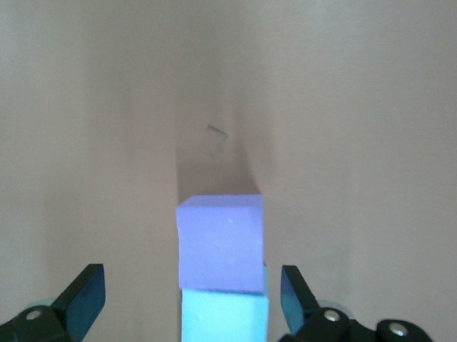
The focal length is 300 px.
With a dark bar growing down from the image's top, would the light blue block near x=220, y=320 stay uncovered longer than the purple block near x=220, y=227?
yes
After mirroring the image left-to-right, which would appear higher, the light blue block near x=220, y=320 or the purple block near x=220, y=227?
the purple block
